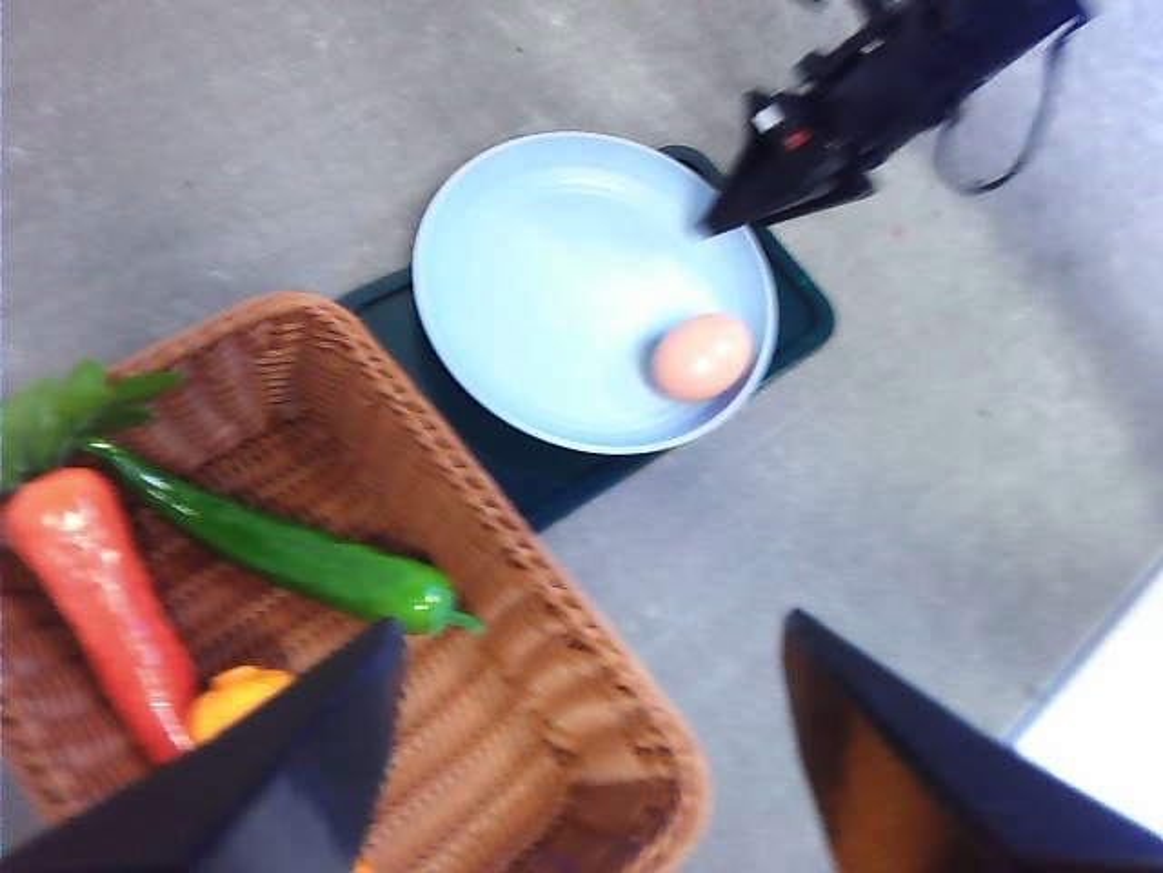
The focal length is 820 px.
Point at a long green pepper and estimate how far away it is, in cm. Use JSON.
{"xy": [289, 555], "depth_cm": 35.9}
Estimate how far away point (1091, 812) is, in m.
0.074
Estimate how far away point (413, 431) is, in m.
0.366
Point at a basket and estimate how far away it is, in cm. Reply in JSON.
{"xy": [546, 635], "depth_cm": 35.5}
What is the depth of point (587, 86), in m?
0.555
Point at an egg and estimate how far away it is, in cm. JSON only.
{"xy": [700, 355], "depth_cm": 44.5}
